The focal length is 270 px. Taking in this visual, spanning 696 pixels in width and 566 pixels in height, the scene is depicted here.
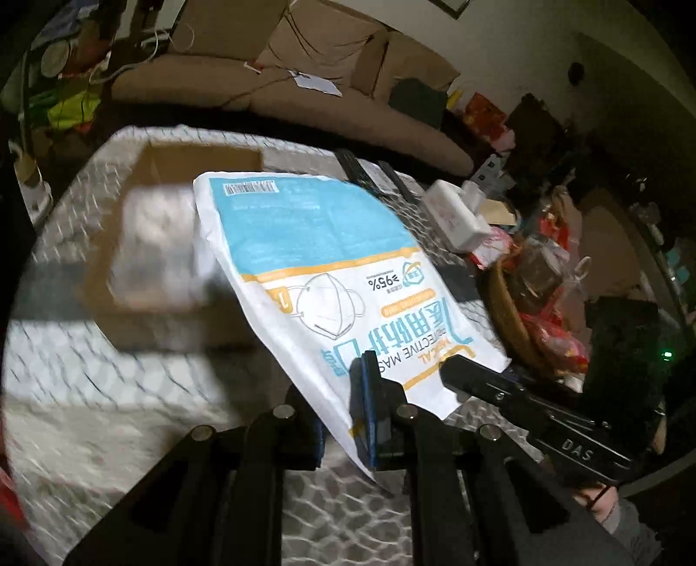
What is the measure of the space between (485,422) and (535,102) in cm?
275.2

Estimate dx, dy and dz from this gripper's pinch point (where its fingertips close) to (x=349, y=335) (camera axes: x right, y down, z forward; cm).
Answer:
(0.1, -1.4, -0.1)

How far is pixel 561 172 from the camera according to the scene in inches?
77.14

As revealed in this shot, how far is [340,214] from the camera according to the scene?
0.529 ft

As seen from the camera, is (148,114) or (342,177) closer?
(342,177)

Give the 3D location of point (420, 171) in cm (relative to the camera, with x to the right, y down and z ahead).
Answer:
(38.0, -62.3, 125.3)

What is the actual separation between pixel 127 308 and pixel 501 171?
2.424 meters

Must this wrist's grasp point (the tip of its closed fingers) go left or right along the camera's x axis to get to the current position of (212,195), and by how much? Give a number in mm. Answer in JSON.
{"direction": "left", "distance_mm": 72}

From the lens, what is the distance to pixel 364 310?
140 mm

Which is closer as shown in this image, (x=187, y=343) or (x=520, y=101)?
(x=187, y=343)

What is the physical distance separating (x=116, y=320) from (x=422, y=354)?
0.217 m

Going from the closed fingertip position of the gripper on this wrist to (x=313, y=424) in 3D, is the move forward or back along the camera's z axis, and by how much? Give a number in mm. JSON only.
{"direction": "back", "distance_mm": 50}

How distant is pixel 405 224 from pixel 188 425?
0.535 meters

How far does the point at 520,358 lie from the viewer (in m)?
0.470

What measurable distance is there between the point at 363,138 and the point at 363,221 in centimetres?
102.9

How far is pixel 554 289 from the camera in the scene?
1.460ft

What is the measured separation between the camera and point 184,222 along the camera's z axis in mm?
192

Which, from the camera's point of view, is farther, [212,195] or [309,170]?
[309,170]

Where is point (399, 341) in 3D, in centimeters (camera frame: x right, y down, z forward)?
(2.8, 2.7, 14.2)

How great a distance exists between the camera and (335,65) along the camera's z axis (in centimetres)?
102.7

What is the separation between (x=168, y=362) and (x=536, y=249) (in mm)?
673

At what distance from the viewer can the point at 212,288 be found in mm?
187

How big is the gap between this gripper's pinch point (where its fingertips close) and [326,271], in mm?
48

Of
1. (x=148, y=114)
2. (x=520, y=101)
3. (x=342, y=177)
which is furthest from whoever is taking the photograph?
(x=520, y=101)

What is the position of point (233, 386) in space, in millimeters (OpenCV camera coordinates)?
(-118, 99, 251)

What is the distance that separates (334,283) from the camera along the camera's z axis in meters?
0.139

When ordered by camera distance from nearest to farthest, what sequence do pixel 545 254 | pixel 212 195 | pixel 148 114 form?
pixel 212 195 → pixel 545 254 → pixel 148 114
